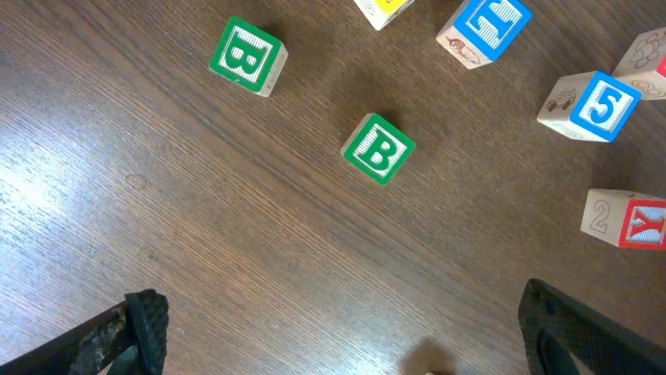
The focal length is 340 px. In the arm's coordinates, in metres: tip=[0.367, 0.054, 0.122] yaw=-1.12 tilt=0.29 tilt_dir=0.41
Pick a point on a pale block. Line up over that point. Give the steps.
Pale block: pixel (622, 214)
Going straight down, the gripper lands at: (329, 205)
Gap right in the image ≈ 0.174 m
Gap up in the image ≈ 0.004 m
Image right, in the arm's axes = (cos(yaw), sin(yaw)) = (cos(-1.12), sin(-1.12)) = (0.436, -0.900)
Image up, in the arm's axes = (-sin(yaw), cos(yaw)) = (0.900, 0.436)
Move = gap right × image right + gap up × image up = 0.174 × (0.436, -0.900) + 0.004 × (0.900, 0.436) = (0.079, -0.155) m
Goal = tip + move = (0.367, 0.054) + (0.079, -0.155) = (0.446, -0.101) m
Distance to move = √(0.079² + (-0.155)²) = 0.174 m
Lined up already (within 0.02 m)? 0.174 ≥ 0.02, so no
